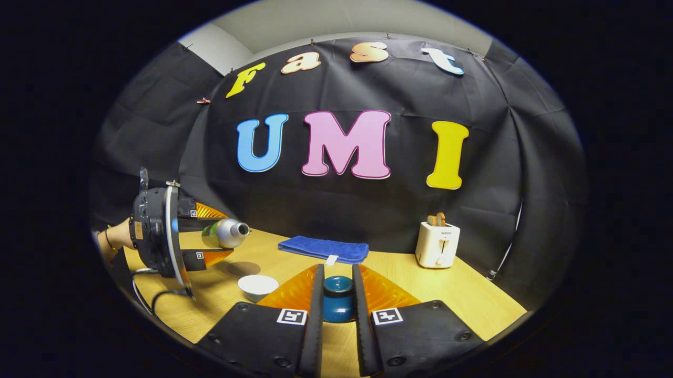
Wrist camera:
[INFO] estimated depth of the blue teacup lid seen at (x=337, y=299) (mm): 98
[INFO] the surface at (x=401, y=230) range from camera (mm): 658
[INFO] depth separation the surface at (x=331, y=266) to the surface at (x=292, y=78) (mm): 231
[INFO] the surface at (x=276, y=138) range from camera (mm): 772
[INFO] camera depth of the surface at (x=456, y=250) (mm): 527
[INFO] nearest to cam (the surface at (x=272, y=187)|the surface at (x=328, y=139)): surface at (x=328, y=139)
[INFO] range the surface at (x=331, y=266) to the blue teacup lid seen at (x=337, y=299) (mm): 467
